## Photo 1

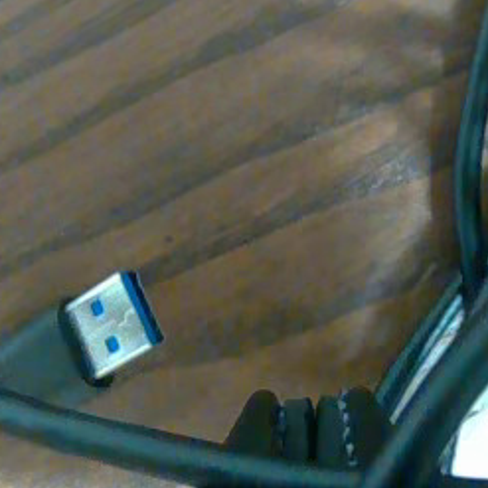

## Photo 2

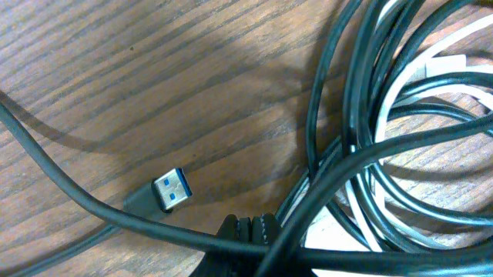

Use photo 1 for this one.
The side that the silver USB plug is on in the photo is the left.
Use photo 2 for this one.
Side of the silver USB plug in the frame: left.
